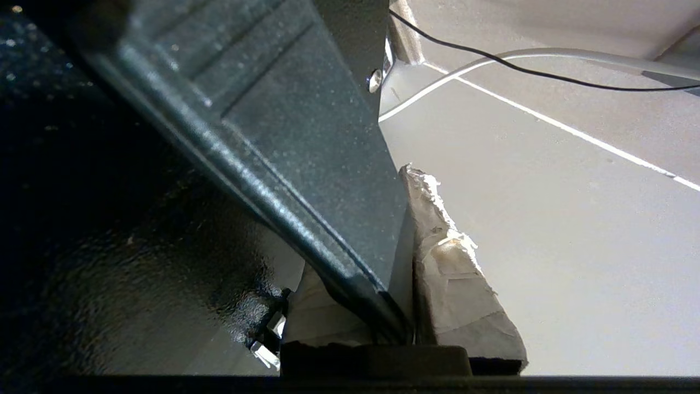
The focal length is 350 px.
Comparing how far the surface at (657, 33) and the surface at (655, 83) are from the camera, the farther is the surface at (655, 83).
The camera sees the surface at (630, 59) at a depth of 30 cm.
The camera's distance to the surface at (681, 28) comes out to 24 cm.
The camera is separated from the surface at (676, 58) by 27 cm.
